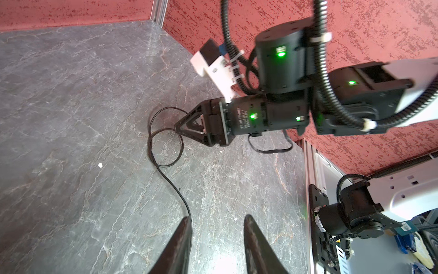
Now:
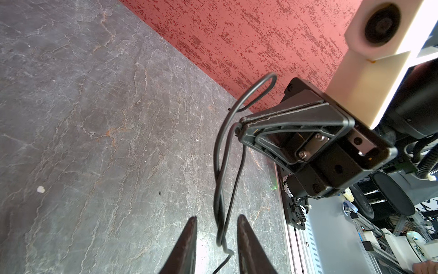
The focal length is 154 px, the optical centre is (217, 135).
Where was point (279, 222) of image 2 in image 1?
[303, 256]
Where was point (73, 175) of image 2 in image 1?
[121, 160]
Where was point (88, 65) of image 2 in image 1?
[146, 85]
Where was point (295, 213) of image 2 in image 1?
[326, 251]
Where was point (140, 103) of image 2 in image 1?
[178, 115]
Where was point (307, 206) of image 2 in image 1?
[348, 251]
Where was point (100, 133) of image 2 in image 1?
[144, 133]
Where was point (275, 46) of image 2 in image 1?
hidden
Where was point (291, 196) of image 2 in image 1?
[324, 230]
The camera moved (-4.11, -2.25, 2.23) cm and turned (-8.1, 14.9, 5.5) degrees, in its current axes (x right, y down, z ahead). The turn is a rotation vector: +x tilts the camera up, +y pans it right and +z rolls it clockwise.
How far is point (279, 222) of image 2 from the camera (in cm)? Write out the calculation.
Same point in image 1: (303, 256)
Lens distortion: small, but non-square pixels can throw off triangulation
Estimated depth ≈ 37.5 cm
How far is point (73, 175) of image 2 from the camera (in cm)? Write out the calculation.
Same point in image 1: (121, 160)
Lens distortion: small
Corrected for the turn = (121, 160) rotated by (8.1, -14.9, -5.5) degrees = (59, 154)
Shift in y = 154 - 175 = -21 px
Pixels from centre = 154 - 135 = 19 px
Depth = (focal length × move down - pixels from centre × move ahead) / shift = (154 × (-2.25) - 19 × 2.23) / (-21) = (-346.5 - 42.37) / (-21) = -388.87 / (-21) = 18.5 cm
